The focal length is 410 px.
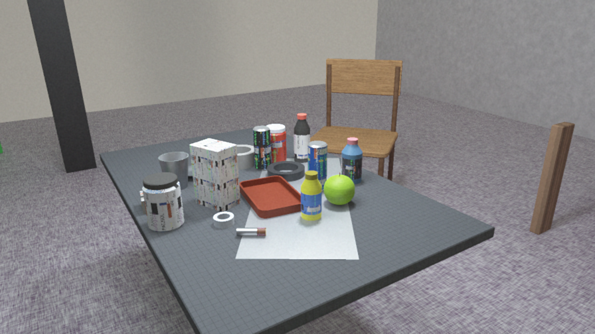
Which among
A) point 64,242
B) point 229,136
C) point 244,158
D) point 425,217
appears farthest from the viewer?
point 64,242

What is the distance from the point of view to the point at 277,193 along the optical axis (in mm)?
1126

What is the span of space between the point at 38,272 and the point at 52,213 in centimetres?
64.1

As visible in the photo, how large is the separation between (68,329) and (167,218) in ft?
3.162

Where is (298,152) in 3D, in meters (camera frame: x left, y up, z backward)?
(-0.003, 0.049, -1.348)

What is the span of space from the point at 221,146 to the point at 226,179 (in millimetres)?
81

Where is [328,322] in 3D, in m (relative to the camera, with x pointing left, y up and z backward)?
(-0.117, -0.588, -1.552)

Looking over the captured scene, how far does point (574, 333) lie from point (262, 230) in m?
1.305

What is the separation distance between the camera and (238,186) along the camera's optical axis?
105.9 cm

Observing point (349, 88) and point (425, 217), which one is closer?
point (425, 217)

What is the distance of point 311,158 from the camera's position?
3.632 feet

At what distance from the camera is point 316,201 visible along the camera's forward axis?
0.966m

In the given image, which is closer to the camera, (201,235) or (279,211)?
(201,235)

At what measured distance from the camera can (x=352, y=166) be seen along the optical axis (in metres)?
1.164

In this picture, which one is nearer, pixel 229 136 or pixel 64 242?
pixel 229 136

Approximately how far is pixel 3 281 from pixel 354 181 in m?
1.661

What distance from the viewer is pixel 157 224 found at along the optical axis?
0.928 metres

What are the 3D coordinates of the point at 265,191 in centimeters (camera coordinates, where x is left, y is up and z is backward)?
(8.9, -6.9, -113.6)

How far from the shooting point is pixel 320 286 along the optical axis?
0.748 meters

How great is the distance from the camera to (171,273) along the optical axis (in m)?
0.792

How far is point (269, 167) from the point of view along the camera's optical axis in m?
1.250

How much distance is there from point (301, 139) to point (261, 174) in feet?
0.592

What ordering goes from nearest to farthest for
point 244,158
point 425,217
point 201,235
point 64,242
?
point 201,235
point 425,217
point 244,158
point 64,242
